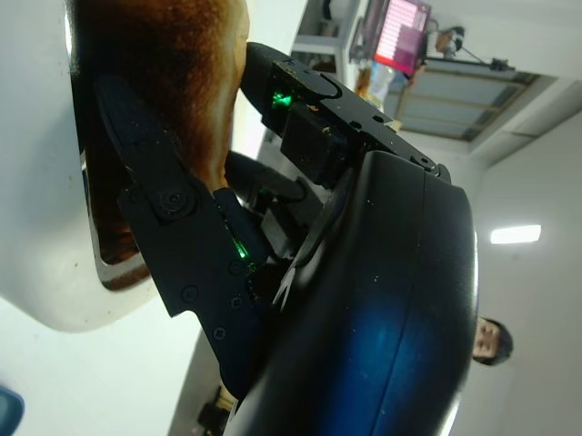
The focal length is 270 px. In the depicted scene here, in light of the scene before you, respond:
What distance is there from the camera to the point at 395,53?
1.476 m

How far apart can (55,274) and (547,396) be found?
396.8 centimetres

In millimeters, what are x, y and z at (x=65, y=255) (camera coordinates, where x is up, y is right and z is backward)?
(-14, -71, -89)

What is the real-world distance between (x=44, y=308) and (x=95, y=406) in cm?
36.0

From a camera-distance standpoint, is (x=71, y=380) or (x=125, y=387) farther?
(x=125, y=387)

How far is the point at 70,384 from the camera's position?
0.292m

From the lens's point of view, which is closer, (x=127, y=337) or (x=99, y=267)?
(x=99, y=267)

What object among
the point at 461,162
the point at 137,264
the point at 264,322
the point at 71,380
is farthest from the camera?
the point at 461,162

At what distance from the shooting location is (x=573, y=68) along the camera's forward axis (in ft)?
9.511

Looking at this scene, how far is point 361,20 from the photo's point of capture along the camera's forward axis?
1.279 m

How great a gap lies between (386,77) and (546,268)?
3.121 m

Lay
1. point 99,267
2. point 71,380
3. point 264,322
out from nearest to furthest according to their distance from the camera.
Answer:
point 264,322 < point 99,267 < point 71,380

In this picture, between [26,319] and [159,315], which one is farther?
[159,315]

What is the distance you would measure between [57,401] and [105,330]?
80 millimetres

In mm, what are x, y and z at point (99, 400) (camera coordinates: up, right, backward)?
(-238, -230, -341)

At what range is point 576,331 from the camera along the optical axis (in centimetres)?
249.3

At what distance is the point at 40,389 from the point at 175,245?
32.4 centimetres

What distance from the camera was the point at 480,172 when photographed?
183.37 inches

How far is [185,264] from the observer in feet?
0.233

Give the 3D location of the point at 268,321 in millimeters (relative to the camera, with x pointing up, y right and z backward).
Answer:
(-27, -3, -68)

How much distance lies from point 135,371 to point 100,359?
9.1cm

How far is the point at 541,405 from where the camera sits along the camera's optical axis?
8.210ft

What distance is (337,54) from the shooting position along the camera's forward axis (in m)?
1.171
